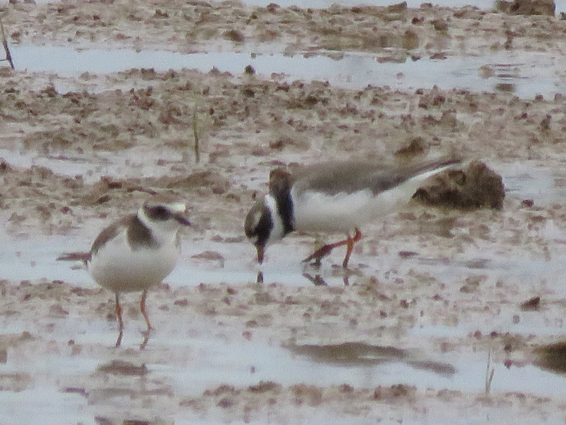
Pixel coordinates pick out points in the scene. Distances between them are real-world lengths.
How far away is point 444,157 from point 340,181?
2.90ft

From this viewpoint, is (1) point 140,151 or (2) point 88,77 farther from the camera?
(2) point 88,77

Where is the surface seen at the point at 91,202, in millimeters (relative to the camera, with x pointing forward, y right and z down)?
(10117, -1189, -60)

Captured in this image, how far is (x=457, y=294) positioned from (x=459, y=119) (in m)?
4.19

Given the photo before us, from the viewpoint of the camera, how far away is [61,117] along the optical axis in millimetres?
12070

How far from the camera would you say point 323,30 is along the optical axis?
15727 millimetres

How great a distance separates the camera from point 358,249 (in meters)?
9.74

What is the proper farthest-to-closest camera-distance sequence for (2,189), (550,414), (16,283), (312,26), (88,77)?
(312,26) > (88,77) > (2,189) > (16,283) > (550,414)

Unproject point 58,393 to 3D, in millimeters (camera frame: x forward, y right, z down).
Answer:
(6844, -943, 760)

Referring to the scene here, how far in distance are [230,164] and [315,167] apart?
1493 mm

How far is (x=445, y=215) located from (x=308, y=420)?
390 centimetres

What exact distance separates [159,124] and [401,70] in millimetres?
3167

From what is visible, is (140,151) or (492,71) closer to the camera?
(140,151)

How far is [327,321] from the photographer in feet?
26.6

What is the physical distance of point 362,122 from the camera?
1239 cm

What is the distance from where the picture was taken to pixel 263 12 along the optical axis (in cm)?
1628

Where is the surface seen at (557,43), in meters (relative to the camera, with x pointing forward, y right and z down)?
(15.39, 2.60, -1.60)

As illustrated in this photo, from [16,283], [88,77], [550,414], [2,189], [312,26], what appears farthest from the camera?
[312,26]

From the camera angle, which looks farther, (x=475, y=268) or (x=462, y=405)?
(x=475, y=268)

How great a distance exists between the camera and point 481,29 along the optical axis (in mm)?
16047

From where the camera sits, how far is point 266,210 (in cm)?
927

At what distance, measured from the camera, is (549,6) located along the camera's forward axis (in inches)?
650

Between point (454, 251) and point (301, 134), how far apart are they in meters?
2.76
